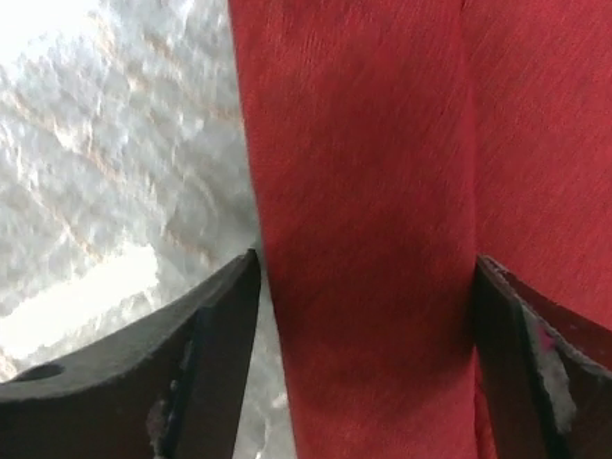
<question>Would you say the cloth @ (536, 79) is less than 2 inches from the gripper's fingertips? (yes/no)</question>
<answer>no</answer>
